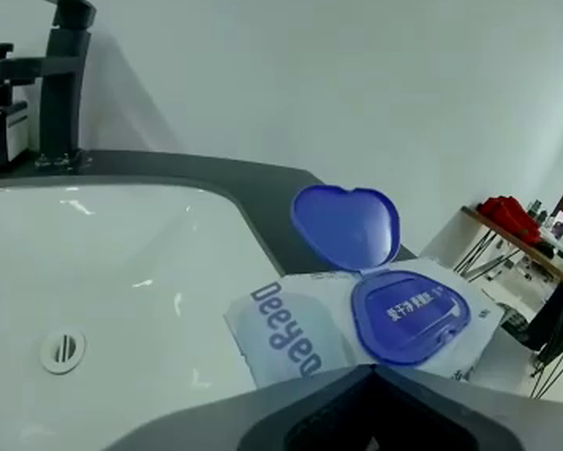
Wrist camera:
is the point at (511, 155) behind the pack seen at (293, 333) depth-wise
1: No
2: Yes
2

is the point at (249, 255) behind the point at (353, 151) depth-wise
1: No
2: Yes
1

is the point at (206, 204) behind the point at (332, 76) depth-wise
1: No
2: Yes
1

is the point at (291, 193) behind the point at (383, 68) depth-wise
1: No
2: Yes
1

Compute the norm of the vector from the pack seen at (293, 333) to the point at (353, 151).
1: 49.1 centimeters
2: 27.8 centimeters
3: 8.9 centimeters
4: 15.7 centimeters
1

